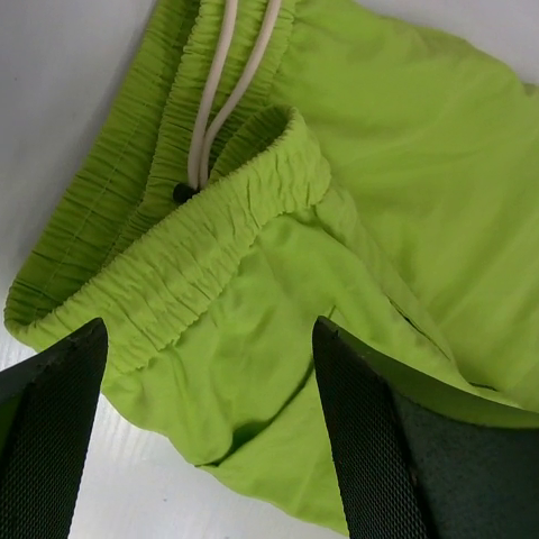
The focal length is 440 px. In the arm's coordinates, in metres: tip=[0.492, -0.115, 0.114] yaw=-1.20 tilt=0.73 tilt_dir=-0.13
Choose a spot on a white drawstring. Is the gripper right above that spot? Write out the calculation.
White drawstring: pixel (208, 94)
Where the gripper would land: (168, 294)
Error right in the picture ≈ 0.030 m
Error up in the picture ≈ 0.084 m
Picture right, in the arm's axes = (cos(yaw), sin(yaw)) = (cos(-1.20), sin(-1.20)) = (0.362, -0.932)
Picture up, in the arm's axes = (-sin(yaw), cos(yaw)) = (0.932, 0.362)
Move = error right × picture right + error up × picture up = 0.030 × (0.362, -0.932) + 0.084 × (0.932, 0.362) = (0.089, 0.002) m
Goal = tip + move = (0.492, -0.115) + (0.089, 0.002) = (0.581, -0.113) m
Length of the move = √(0.089² + 0.002²) = 0.089 m
Lined up (within 0.02 m)? 0.089 ≥ 0.02, so no
